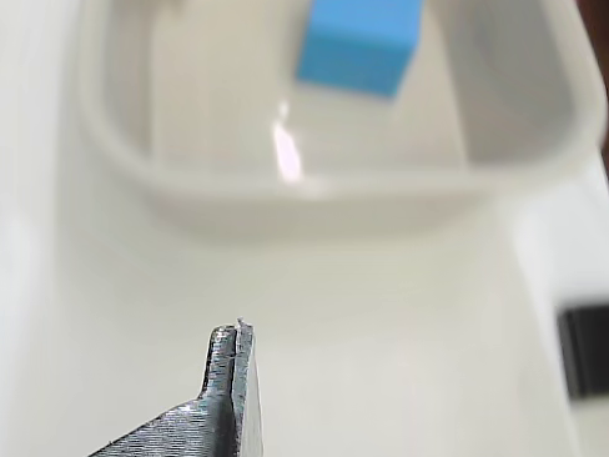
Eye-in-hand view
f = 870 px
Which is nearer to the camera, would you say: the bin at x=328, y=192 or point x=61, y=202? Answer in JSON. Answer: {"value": "bin at x=328, y=192"}
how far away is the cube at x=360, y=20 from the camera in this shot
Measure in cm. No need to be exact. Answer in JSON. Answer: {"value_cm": 39}
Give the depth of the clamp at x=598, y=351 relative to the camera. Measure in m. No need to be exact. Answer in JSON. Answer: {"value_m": 0.37}
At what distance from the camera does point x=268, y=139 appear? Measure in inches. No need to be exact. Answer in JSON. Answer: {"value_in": 16}
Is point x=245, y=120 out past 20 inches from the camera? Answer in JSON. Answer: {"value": false}
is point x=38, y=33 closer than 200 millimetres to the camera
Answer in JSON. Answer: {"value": false}
